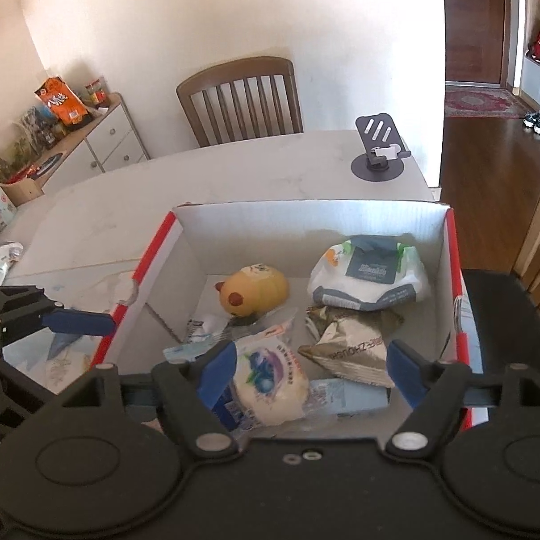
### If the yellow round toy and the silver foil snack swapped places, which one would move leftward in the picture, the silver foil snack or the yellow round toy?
The silver foil snack

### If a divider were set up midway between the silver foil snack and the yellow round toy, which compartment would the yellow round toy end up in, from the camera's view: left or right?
Left

